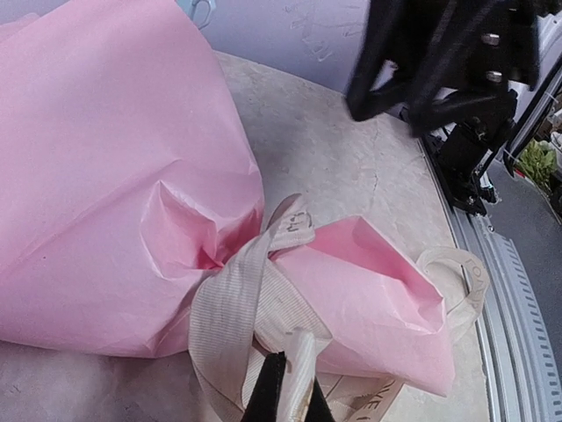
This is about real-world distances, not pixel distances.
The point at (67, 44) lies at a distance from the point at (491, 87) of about 0.232 m.
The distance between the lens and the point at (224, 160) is 0.160 m.
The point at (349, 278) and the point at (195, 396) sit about 0.097 m from each other.
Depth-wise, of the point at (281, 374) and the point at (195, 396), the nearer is the point at (281, 374).
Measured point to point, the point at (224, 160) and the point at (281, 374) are 0.112 m apart.
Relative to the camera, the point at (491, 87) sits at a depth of 0.122 m.
